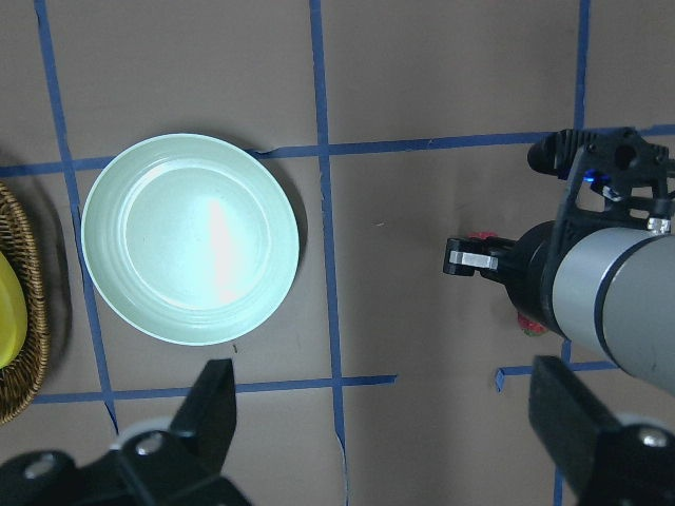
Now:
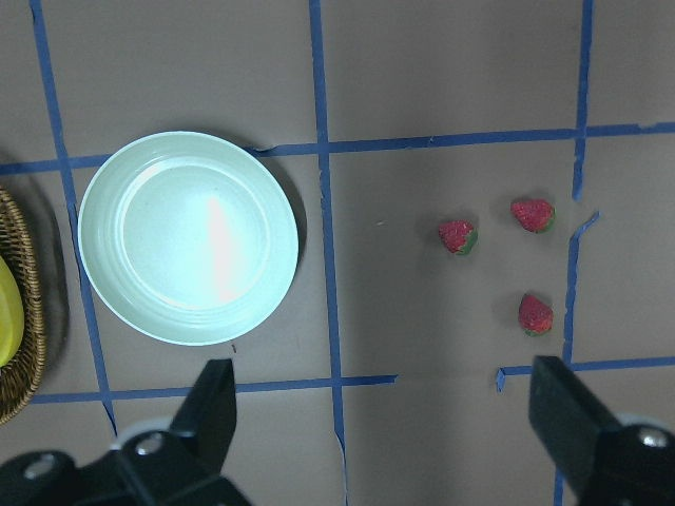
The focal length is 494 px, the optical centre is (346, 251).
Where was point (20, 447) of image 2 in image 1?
[22, 447]
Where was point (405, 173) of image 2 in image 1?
[405, 175]
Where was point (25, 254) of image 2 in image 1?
[29, 255]
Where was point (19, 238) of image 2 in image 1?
[23, 239]
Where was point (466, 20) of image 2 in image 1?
[465, 24]
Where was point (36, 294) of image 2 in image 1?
[39, 294]
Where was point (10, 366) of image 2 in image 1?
[12, 366]
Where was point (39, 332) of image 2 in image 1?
[42, 332]
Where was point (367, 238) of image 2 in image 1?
[367, 239]
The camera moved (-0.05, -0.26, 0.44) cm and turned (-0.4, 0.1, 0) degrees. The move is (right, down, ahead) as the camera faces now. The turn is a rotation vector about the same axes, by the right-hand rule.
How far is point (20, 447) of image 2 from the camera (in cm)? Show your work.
Match in image 1: (22, 447)
Lens distortion: small
Corrected for the turn = (22, 447) rotated by (0.4, -0.1, 0) degrees = (22, 443)
Parallax in y = 443 - 447 = -4 px, too small to triangulate
Estimated depth: about 51.8 cm
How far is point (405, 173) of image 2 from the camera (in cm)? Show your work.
Match in image 1: (405, 175)
Lens distortion: small
Corrected for the turn = (405, 175) rotated by (0.4, -0.1, 0) degrees = (404, 171)
Parallax in y = 171 - 173 = -2 px, too small to triangulate
Estimated depth: about 46.0 cm
